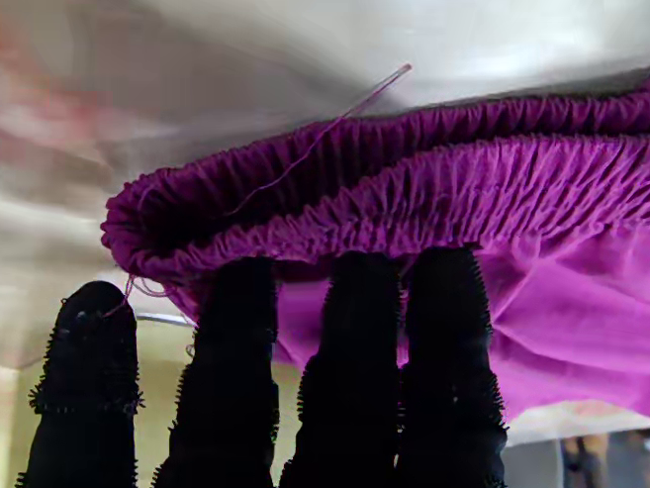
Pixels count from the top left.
Estimate the distance between the camera and the spot at (61, 461). 84 millimeters
For the log: distance between the spot at (61, 461) and the spot at (582, 33)? 108 millimeters
How far away does the spot at (174, 30) sit from the point where this was shot? 81 millimeters
depth from camera for the spot at (621, 171) 105 millimeters
What depth would a depth sensor at the camera report for the spot at (448, 50)? 90 millimeters
Camera distance of the spot at (582, 33)? 89 millimeters
Where along the depth axis is the spot at (313, 170), counting from the camera? 106 millimeters
The spot at (337, 192): less than 170 millimeters from camera? yes
